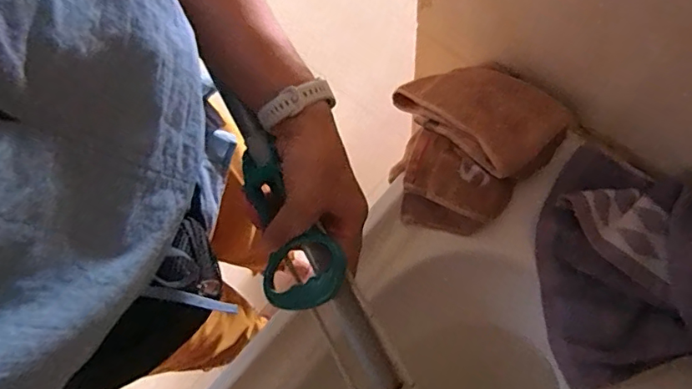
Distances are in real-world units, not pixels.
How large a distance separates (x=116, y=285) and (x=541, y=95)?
0.442 meters

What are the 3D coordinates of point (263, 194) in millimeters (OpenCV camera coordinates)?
(-68, 0, 425)

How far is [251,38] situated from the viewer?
0.374 m

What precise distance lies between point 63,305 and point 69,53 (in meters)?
0.125

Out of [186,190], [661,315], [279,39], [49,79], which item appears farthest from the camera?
[661,315]

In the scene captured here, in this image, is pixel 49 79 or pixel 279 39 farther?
pixel 279 39

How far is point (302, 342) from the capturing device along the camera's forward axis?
0.536 meters

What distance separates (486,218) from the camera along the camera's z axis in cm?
52.9

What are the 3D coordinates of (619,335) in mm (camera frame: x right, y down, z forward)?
(281, 145, 481)

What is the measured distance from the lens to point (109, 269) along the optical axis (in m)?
0.289

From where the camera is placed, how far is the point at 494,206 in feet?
1.724

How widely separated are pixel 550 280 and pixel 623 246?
8.4 centimetres

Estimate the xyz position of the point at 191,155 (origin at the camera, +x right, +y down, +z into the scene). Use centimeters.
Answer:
(-10.0, -2.6, 33.6)

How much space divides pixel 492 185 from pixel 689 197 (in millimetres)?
194

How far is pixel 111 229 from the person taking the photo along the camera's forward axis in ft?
0.933

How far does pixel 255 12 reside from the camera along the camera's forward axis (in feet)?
1.233

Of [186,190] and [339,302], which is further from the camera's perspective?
[339,302]

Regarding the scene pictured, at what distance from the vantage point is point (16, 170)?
0.224m

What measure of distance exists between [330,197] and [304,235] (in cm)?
3.6

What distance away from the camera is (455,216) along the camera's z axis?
536mm

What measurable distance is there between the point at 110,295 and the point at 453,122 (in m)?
0.380

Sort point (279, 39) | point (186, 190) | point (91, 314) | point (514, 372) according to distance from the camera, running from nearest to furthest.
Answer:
point (91, 314) → point (186, 190) → point (279, 39) → point (514, 372)

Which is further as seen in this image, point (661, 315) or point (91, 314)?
point (661, 315)
